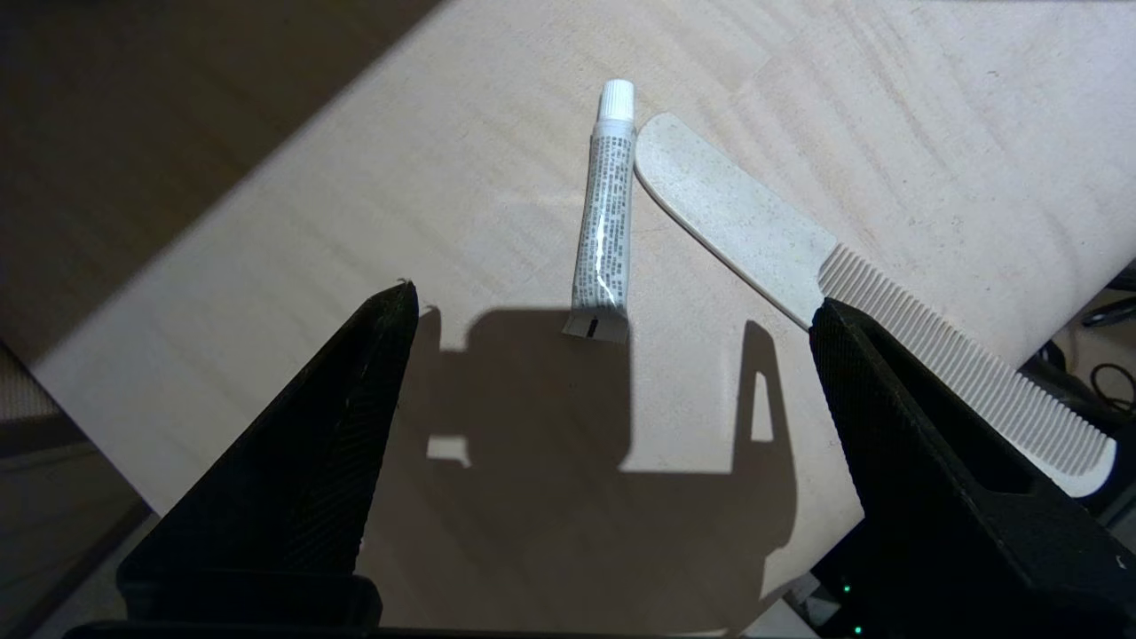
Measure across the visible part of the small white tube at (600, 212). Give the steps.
Actual size ≈ 7.1 cm
Endpoints: (595, 339), (606, 83)
Size in the image = sqrt((606 - 595)^2 + (339 - 83)^2) = 256 px
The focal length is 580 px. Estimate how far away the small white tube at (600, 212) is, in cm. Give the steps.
Depth = focal length * actual size / size in the image = 580 * 7.1 / 256 = 16.1 cm
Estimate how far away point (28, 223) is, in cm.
15.8
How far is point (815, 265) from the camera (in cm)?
16.2
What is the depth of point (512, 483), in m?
0.160
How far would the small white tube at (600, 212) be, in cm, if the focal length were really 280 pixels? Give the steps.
Depth = focal length * actual size / size in the image = 280 * 7.1 / 256 = 7.8 cm
